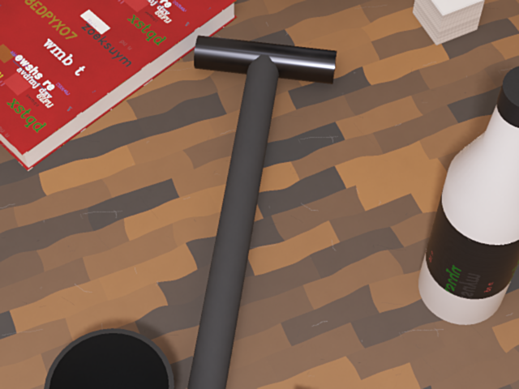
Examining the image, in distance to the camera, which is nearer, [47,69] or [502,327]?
[502,327]

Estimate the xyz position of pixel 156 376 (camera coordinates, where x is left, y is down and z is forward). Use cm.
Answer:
(6.2, 11.1, 65.5)

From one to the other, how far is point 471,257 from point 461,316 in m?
0.082

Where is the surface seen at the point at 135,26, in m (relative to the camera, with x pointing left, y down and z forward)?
(0.099, -0.134, 0.856)

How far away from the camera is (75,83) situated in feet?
2.711

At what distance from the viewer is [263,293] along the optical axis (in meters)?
0.757

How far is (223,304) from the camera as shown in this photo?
0.725 metres

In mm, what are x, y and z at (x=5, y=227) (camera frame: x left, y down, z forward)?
(185, 24, 785)

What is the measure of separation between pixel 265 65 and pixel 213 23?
6.9cm

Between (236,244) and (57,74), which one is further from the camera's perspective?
(57,74)

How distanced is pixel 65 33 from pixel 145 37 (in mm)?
64

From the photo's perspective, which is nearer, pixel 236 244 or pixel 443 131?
pixel 236 244

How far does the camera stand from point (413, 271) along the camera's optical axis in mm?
767

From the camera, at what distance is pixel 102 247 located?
30.57 inches

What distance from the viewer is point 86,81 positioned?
827 millimetres

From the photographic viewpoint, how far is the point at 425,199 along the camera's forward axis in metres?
0.798

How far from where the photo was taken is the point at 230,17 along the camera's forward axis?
0.885 m

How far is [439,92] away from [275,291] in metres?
0.218

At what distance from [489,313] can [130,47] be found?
1.124ft

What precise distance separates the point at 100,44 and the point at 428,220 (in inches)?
11.42

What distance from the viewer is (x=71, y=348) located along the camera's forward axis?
0.634 metres
